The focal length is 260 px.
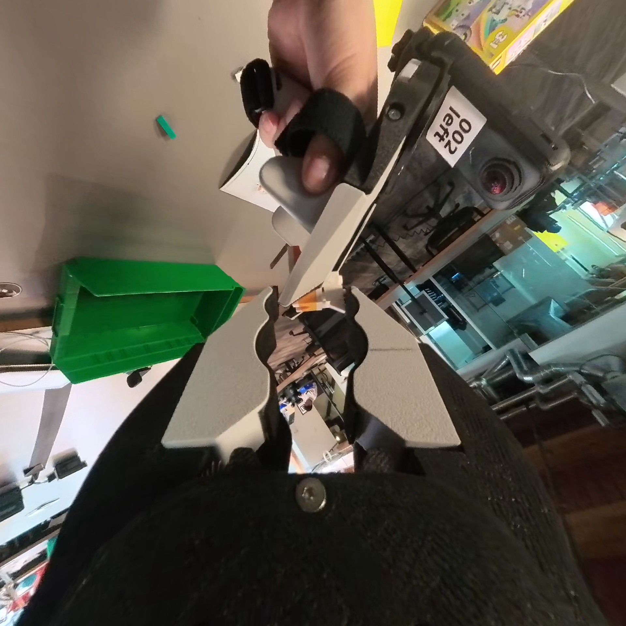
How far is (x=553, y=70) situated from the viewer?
0.586m

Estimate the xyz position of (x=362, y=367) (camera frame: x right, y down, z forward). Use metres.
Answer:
(0.016, 0.017, 0.084)

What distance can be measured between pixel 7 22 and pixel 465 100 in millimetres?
363

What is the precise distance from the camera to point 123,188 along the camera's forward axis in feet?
1.219

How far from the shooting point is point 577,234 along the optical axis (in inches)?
194.44

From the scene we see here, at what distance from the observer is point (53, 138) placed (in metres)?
0.287

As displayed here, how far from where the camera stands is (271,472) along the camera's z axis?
2.12 inches

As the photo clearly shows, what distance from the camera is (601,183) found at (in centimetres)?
440.8

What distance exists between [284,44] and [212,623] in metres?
0.227

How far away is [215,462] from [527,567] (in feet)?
0.203

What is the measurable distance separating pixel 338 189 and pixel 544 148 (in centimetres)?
12.2

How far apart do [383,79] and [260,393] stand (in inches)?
23.57

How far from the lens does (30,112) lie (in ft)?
0.861

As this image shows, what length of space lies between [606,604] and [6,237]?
3.777 meters

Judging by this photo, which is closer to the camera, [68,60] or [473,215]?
[68,60]

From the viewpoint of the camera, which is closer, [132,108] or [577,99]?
[132,108]

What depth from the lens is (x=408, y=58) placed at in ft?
0.528

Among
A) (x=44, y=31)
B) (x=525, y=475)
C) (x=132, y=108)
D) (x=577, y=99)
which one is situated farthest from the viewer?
(x=577, y=99)

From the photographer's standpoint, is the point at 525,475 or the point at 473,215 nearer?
the point at 525,475

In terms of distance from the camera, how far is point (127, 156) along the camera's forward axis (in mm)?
342

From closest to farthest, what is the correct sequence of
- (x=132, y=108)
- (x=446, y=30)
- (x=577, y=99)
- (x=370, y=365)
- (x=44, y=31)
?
(x=370, y=365) < (x=44, y=31) < (x=132, y=108) < (x=446, y=30) < (x=577, y=99)

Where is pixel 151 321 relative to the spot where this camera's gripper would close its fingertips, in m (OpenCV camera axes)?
(-0.380, 0.033, 0.465)

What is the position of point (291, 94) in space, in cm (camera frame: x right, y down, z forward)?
(-1.3, -13.5, 16.2)

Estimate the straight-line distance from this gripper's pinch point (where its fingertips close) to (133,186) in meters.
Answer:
0.380

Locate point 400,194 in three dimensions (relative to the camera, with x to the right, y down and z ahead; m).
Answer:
(0.821, -1.109, 2.464)

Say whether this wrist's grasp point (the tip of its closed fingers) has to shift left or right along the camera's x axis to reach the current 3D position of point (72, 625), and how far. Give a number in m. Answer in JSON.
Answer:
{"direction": "left", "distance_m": 0.033}

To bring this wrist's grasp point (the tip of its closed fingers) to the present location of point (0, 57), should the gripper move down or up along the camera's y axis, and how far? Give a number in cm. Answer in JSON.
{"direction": "up", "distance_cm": 20.7}
